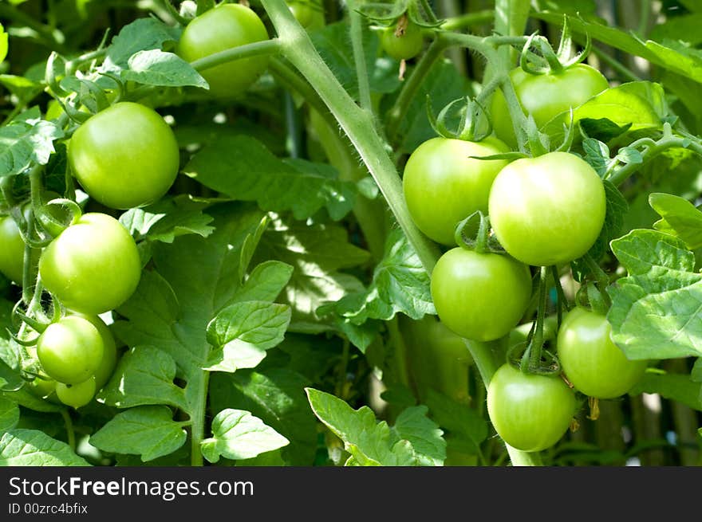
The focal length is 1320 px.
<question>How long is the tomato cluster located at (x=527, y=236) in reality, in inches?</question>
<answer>7.7 in</answer>
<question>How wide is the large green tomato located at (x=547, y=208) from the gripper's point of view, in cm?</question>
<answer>5.8 cm</answer>
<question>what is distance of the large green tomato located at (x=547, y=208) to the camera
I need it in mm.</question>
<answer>644 mm</answer>
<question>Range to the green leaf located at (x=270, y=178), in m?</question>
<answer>0.900 m</answer>
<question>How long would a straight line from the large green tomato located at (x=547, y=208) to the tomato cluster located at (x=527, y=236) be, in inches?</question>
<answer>0.7 in</answer>
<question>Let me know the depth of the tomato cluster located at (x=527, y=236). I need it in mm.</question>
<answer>650 mm</answer>
